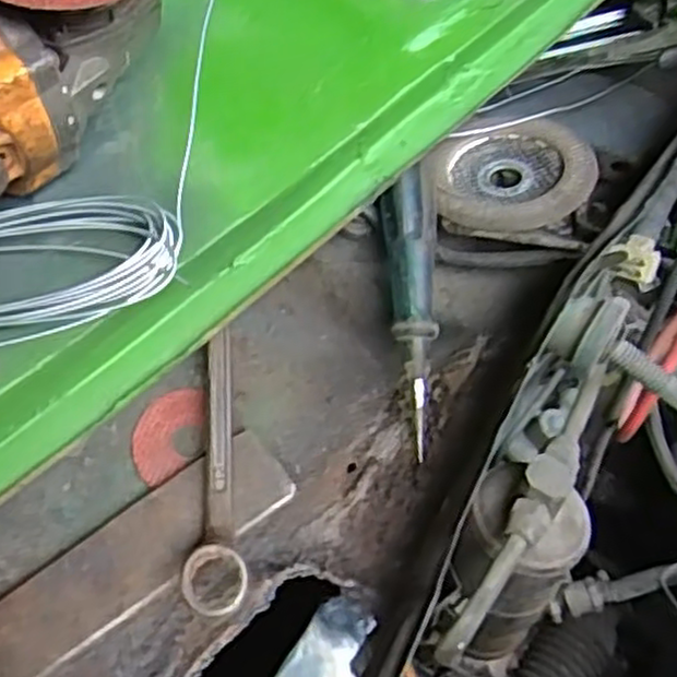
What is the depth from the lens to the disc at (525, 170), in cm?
40.5
